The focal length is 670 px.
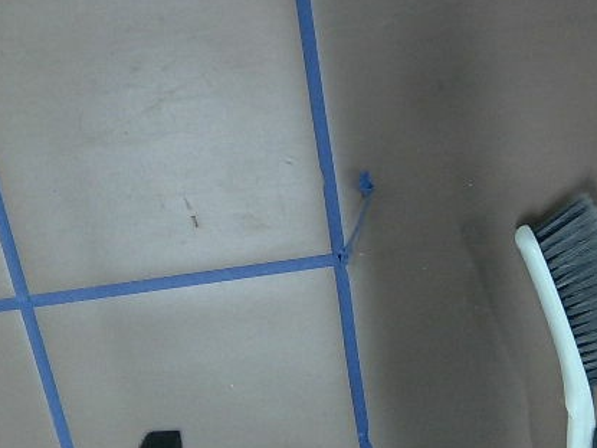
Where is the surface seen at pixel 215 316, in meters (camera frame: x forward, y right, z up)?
(0.522, -0.064, -0.071)

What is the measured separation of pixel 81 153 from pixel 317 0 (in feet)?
0.65

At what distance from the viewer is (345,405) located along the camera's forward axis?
541 mm

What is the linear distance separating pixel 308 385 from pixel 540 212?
22.5 cm

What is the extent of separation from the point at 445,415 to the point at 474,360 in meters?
0.05

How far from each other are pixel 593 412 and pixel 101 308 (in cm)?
38.4

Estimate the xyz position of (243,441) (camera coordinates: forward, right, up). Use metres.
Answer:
(0.554, -0.044, -0.177)

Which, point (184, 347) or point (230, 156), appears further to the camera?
point (184, 347)

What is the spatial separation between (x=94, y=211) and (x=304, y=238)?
0.509ft

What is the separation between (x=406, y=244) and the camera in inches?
19.63

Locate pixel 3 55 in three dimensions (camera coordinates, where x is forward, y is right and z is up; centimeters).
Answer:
(46.8, -20.2, 11.6)

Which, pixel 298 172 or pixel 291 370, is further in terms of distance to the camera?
pixel 291 370

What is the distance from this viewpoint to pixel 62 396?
547 mm

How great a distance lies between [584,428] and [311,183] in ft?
0.92

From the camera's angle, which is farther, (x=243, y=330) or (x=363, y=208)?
(x=243, y=330)

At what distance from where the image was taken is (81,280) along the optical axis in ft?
1.69

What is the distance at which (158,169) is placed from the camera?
488 mm

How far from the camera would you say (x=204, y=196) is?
0.49 metres

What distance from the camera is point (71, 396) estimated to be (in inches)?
21.52

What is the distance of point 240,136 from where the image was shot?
0.48 m

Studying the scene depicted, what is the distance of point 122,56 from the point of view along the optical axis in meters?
0.47
